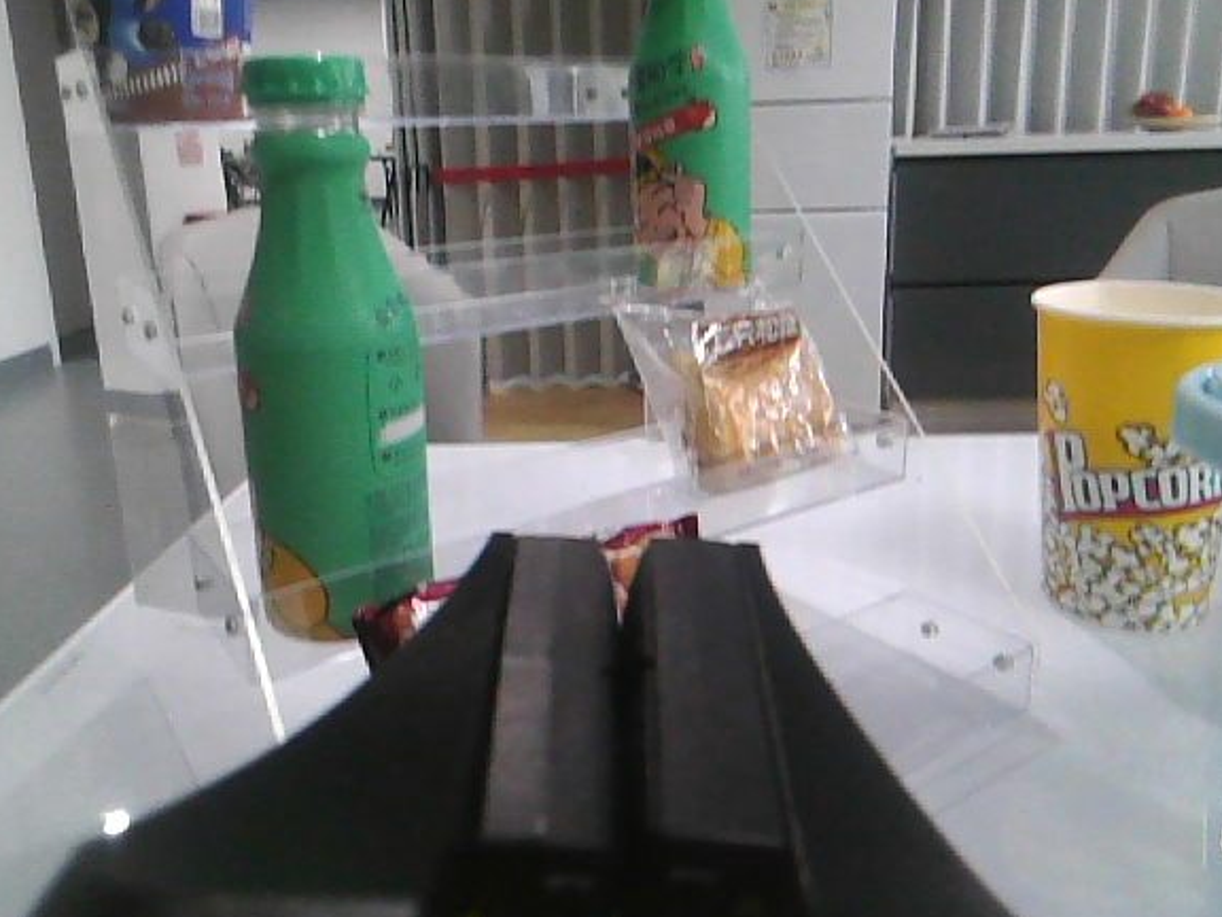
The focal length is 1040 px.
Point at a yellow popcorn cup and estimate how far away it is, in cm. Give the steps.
Pixel: (1136, 508)
Opposite edges: (1142, 629), (1153, 281)
Apparent span = √((1153 − 1142)² + (629 − 281)²) = 348 px
Physical span ≈ 20.2 cm
Distance from the camera = focal length × physical span / apparent span = 1040 × 20.2 / 348 = 60.4 cm
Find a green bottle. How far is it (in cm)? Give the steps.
Pixel: (329, 342)
Opposite edges: (236, 354), (416, 336)
Apparent span = √((416 − 236)² + (354 − 336)²) = 181 px
Physical span ≈ 6.3 cm
Distance from the camera = focal length × physical span / apparent span = 1040 × 6.3 / 181 = 36.2 cm
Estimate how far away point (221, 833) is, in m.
0.065
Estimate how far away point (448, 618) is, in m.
0.095
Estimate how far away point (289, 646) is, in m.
0.384
